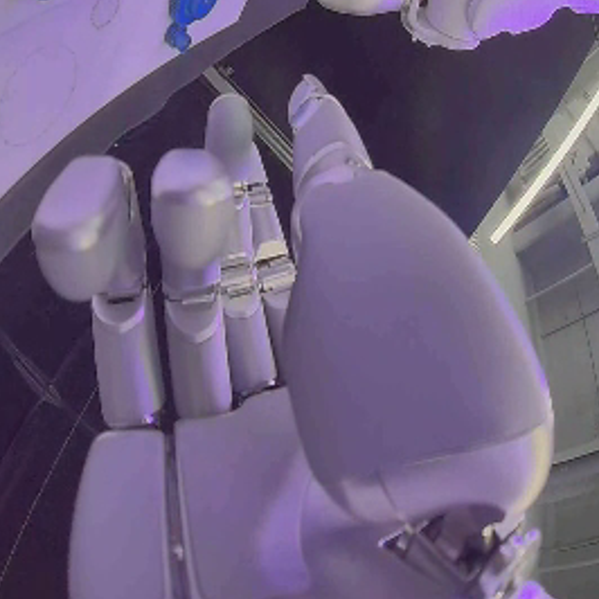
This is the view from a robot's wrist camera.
depth from camera for point (507,246)
Answer in a sentence.
From where the picture was taken, point (507,246) is about 2.38 m away.
Point (471,66) — depth? Answer in a sentence.
Point (471,66) appears at a camera distance of 0.82 m.
From the camera, how far is point (435,188)? Answer in a sentence.
The camera sees point (435,188) at a depth of 1.11 m.
Could you tell me how far apart point (471,66) and point (86,383) really are? Answer in a sentence.
The 3D distance between point (471,66) and point (86,383) comes to 1.42 m.
Can you see whether point (584,140) or point (86,383) is farther from the camera? Answer in a sentence.
Comparing point (584,140) with point (86,383), the object at greater depth is point (584,140).
Let me know the depth of point (543,244). Answer in a sentence.
The depth at point (543,244) is 2.28 m.
What's the camera depth reading for point (537,251)? Answer in a sentence.
The image puts point (537,251) at a depth of 2.33 m.
